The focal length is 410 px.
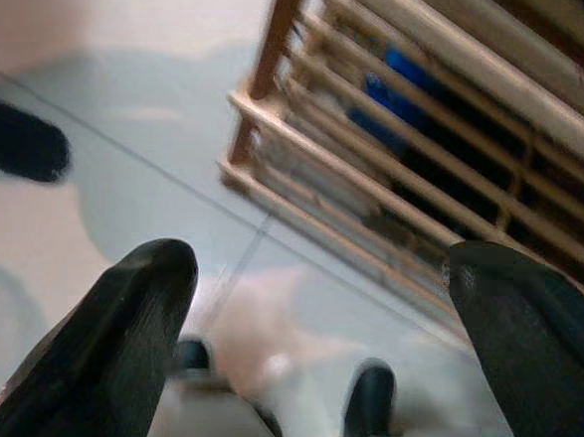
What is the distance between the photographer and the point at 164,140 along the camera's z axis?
0.634 m

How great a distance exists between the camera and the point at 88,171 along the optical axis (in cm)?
61.5

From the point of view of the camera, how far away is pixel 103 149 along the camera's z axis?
24.51 inches

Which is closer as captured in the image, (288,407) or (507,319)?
(507,319)

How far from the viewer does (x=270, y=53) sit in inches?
14.28

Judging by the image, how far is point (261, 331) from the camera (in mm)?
624

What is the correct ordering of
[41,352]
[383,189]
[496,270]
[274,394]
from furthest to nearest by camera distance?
[274,394] → [383,189] → [496,270] → [41,352]

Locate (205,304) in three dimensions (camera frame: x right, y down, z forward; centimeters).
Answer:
(-13.1, 13.0, 61.4)

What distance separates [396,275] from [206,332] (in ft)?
1.003

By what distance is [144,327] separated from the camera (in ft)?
0.239

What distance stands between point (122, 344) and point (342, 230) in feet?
1.960

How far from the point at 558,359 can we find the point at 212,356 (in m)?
0.591

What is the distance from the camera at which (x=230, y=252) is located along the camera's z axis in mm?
629

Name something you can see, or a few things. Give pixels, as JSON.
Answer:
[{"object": "pale floor tiles", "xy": [121, 126]}]

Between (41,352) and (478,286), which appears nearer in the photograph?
(41,352)

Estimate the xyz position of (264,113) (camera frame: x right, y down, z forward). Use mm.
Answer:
(-30, -111, 430)

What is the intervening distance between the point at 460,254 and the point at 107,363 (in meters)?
0.076

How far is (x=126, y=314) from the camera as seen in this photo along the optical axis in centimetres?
6.7
